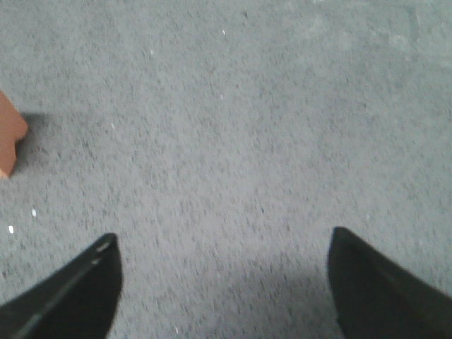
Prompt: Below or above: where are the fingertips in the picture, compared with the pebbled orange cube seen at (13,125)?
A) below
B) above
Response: A

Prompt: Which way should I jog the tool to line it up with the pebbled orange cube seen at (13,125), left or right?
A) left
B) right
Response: A

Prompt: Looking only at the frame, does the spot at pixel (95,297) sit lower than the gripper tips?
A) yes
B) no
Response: A

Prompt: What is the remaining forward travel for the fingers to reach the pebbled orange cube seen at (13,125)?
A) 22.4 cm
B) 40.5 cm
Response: A

